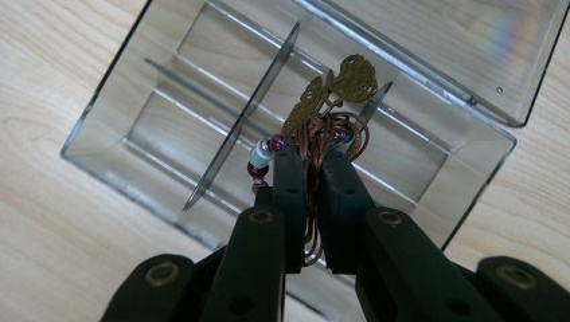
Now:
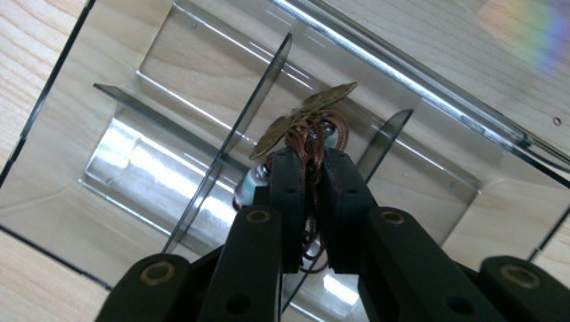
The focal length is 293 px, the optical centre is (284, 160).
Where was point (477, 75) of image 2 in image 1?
[446, 61]
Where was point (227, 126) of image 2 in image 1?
[246, 98]
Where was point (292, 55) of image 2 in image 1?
[298, 42]
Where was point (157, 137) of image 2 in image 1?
[188, 107]
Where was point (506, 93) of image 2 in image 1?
[469, 75]
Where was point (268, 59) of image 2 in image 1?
[278, 44]
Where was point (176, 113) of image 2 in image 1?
[204, 87]
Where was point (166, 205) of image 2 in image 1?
[193, 164]
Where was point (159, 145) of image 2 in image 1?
[189, 113]
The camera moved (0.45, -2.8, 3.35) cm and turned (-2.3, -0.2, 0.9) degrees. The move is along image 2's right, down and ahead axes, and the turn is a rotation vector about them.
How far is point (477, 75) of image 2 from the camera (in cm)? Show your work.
Match in image 1: (446, 61)
Lens distortion: small
With the camera's turn undone = (446, 61) rotated by (2.3, 0.2, -0.9) degrees = (448, 45)
Disparity in y = 45 - 75 = -30 px
Pixels from centre = 45 - 160 = -115 px
Depth = (focal length * move down - pixels from centre * move ahead) / disparity = (293 * (-2.8) - (-115) * 3.35) / (-30) = (-820.4 - (-385.25)) / (-30) = -435.15 / (-30) = 14.5 cm
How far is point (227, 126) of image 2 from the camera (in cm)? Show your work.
Match in image 1: (246, 98)
Lens distortion: small
With the camera's turn undone = (246, 98) rotated by (2.3, 0.2, -0.9) degrees = (246, 86)
Disparity in y = 86 - 126 = -40 px
Pixels from centre = 86 - 160 = -74 px
Depth = (focal length * move down - pixels from centre * move ahead) / disparity = (293 * (-2.8) - (-74) * 3.35) / (-40) = (-820.4 - (-247.9)) / (-40) = -572.5 / (-40) = 14.3 cm
